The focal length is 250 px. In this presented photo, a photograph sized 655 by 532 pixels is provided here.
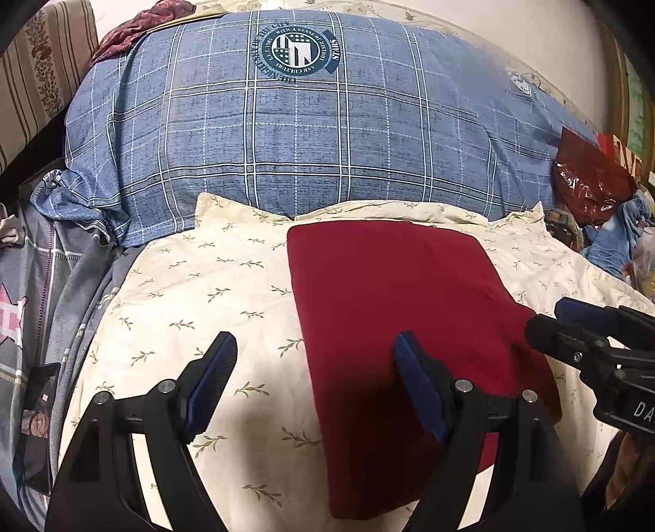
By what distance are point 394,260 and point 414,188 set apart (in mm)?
264

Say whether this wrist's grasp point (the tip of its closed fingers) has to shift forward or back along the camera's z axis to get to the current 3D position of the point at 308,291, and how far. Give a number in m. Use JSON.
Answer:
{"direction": "forward", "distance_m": 0.063}

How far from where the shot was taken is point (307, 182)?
385 mm

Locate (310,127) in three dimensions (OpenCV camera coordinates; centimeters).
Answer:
(-1.0, -22.7, 36.5)

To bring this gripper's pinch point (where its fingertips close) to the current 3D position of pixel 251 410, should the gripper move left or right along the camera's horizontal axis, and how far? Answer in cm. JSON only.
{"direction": "left", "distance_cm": 4.3}

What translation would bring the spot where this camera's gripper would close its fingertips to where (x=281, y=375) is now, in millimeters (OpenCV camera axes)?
(-25, 44, 41)

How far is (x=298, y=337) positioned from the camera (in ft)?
0.661

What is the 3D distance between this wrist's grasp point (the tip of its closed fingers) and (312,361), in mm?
28

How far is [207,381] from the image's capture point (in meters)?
0.078

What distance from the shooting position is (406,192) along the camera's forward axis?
16.01 inches

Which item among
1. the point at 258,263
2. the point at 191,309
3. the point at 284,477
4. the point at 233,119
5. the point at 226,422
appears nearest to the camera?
the point at 284,477

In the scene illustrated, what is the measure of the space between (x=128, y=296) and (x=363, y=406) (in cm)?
27.8

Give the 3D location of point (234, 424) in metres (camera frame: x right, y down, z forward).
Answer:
(-0.055, 0.105, 0.139)

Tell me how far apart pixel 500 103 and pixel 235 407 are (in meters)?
0.703

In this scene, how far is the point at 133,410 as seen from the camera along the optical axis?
0.057 metres

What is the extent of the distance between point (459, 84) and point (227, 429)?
630 mm

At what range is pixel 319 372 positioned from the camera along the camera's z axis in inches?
5.47

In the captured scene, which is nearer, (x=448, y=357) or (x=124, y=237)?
(x=448, y=357)

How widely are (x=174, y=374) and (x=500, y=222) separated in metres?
0.600

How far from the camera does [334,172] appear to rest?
38.3cm

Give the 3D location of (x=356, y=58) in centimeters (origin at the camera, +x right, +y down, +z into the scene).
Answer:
(7.2, -37.1, 33.0)

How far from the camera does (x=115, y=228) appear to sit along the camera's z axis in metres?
0.346

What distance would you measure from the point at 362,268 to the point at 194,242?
0.839 feet

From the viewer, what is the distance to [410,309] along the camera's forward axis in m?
0.161

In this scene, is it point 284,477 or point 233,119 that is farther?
point 233,119

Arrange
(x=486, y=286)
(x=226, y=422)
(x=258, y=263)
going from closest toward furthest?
(x=226, y=422) → (x=486, y=286) → (x=258, y=263)

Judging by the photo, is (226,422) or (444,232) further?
(444,232)
